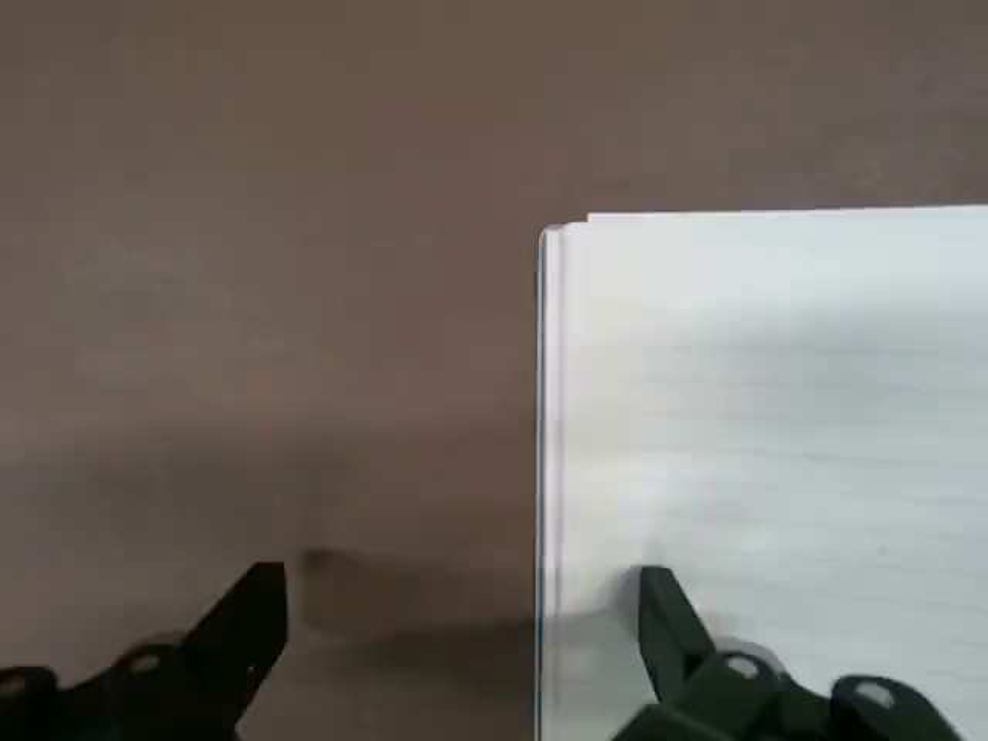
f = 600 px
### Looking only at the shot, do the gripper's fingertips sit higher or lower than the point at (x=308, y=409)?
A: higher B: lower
B: lower

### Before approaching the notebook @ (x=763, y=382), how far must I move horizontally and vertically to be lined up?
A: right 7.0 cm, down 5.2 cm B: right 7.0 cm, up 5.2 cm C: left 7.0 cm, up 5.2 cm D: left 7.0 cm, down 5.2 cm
B: right 7.0 cm, up 5.2 cm

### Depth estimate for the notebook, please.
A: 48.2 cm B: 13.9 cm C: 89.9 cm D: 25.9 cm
B: 13.9 cm

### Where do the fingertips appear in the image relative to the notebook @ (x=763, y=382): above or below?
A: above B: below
B: below

